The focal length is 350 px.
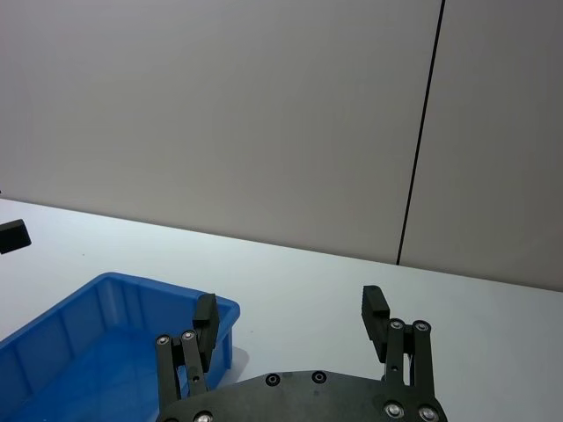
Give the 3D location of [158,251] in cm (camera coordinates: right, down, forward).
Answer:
(-20.4, 6.7, 58.6)

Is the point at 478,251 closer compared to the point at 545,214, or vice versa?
the point at 545,214

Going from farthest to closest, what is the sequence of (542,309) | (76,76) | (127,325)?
1. (76,76)
2. (542,309)
3. (127,325)

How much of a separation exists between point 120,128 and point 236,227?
278 mm

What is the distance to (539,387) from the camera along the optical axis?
34.8cm

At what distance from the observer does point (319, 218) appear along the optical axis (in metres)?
0.577

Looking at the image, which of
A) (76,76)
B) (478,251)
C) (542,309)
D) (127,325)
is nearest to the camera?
(127,325)

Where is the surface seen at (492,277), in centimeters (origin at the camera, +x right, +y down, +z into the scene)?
(32.3, 10.0, 52.1)

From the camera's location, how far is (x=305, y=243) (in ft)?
1.981

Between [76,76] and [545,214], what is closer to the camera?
[545,214]

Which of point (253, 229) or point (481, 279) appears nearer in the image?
point (481, 279)

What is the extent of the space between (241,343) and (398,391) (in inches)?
12.94

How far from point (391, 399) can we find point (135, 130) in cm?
63.4

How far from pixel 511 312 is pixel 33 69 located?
885 millimetres

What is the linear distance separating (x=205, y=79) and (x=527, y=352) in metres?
0.570

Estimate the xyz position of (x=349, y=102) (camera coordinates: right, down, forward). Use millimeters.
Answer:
(101, -156, 495)

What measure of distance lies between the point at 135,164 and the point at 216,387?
45.4cm

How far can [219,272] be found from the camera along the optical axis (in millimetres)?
530

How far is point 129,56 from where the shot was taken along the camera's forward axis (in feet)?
1.879

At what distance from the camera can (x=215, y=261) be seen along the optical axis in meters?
0.559

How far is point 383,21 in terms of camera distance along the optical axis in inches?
17.59

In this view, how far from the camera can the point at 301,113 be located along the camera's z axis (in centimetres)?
52.4

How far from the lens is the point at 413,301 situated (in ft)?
1.553
